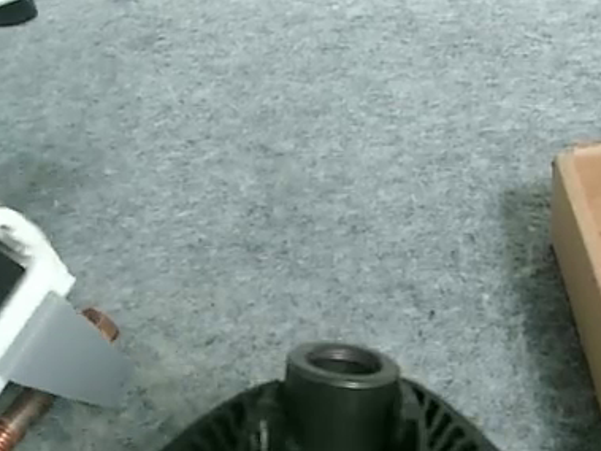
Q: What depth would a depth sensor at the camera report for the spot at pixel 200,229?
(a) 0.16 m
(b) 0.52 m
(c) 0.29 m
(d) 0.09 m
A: (c)
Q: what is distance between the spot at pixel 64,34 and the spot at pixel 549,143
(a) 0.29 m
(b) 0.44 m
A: (a)
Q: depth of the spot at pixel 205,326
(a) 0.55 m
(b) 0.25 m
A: (b)
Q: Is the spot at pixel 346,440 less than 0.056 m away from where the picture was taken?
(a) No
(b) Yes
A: (a)
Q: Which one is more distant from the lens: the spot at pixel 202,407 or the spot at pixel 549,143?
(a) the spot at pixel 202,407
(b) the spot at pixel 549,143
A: (b)
